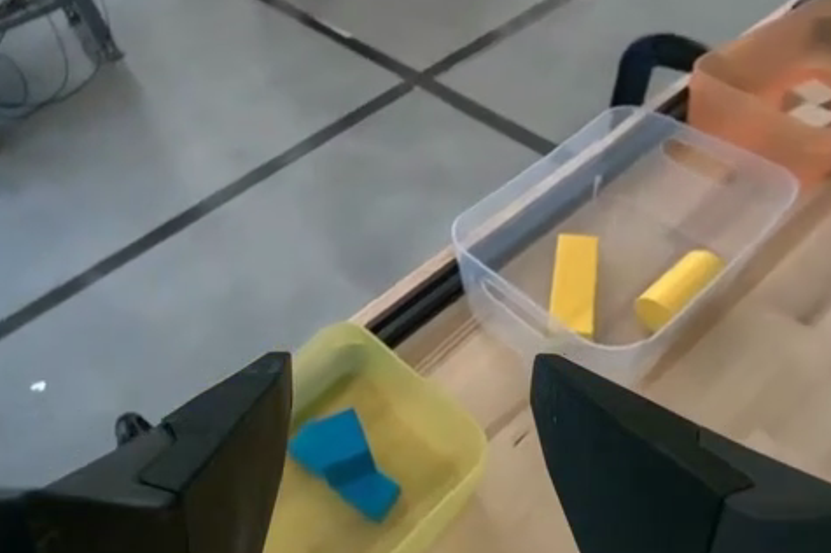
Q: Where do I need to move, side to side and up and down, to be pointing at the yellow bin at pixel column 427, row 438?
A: 1.0 in right / 6.4 in down
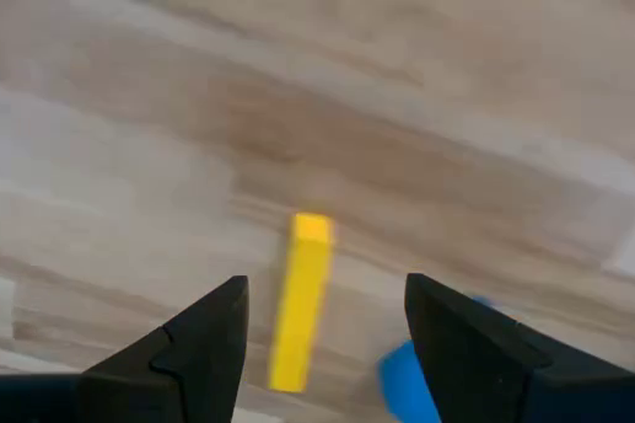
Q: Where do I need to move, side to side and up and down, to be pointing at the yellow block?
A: 0.3 in left / 1.1 in down
